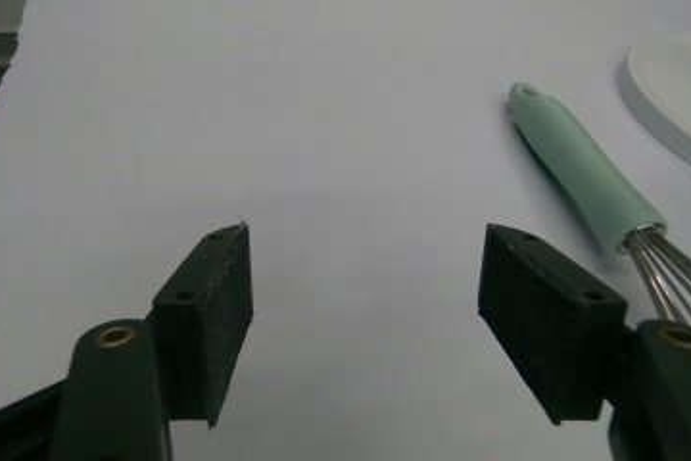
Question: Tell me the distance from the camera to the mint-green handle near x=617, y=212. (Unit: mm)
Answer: approx. 167 mm

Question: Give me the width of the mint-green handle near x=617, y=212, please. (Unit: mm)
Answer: approx. 23 mm

